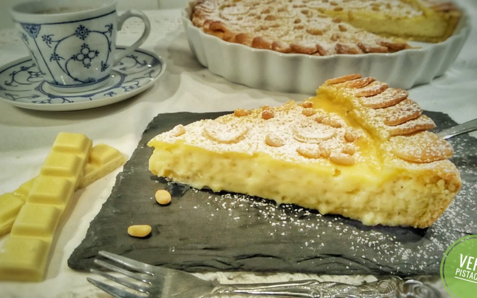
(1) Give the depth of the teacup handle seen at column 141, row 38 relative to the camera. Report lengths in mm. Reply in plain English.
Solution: The distance from the camera to the teacup handle seen at column 141, row 38 is 351 mm.
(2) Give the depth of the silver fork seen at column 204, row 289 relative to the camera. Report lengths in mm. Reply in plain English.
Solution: The distance from the camera to the silver fork seen at column 204, row 289 is 212 mm.
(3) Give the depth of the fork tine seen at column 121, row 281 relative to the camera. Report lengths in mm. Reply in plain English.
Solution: The distance from the camera to the fork tine seen at column 121, row 281 is 211 mm.
